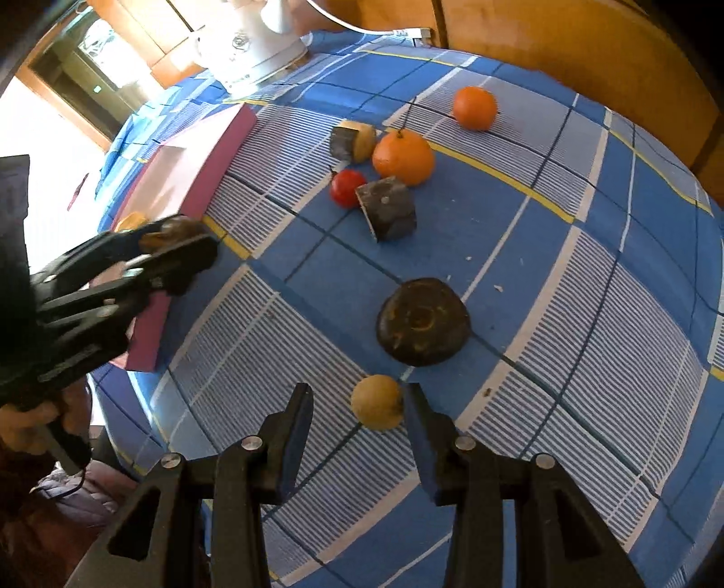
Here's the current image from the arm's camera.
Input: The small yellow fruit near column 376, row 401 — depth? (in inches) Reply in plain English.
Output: The small yellow fruit near column 376, row 401 has a depth from the camera of 4.8 inches.
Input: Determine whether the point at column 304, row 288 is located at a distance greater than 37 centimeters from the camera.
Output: no
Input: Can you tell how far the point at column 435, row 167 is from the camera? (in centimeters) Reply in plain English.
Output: The point at column 435, row 167 sits 17.1 centimeters from the camera.
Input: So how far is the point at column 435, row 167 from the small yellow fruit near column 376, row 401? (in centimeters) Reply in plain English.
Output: The distance separating the point at column 435, row 167 and the small yellow fruit near column 376, row 401 is roughly 15.9 centimeters.
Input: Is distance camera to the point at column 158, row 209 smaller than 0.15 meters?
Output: no
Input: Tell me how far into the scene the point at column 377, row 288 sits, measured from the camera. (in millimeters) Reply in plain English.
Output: From the lens, the point at column 377, row 288 is about 158 millimeters away.
